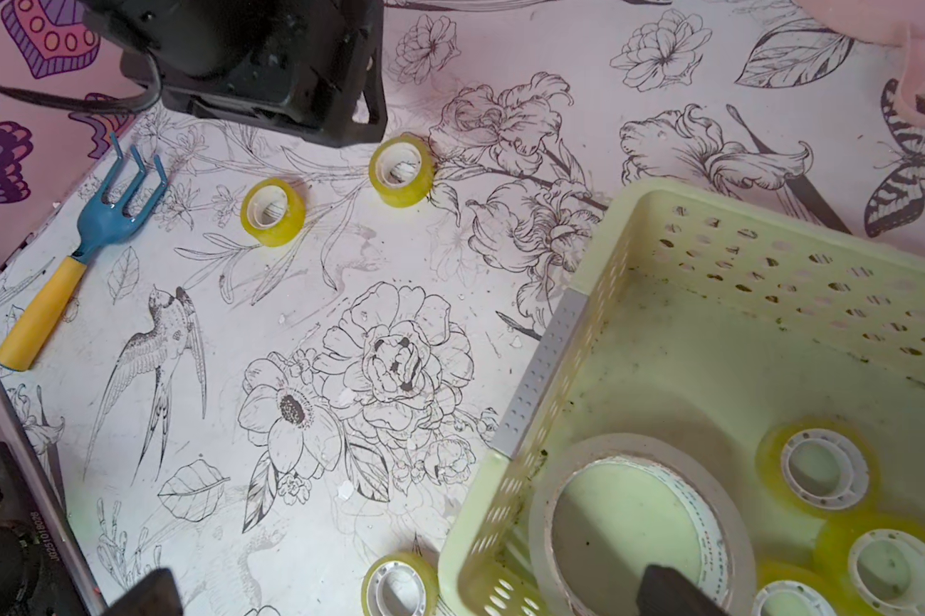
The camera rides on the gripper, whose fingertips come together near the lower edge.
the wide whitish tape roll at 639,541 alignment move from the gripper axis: Right 12.3 centimetres / down 12.8 centimetres.
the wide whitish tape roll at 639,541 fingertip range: 21.7 centimetres.
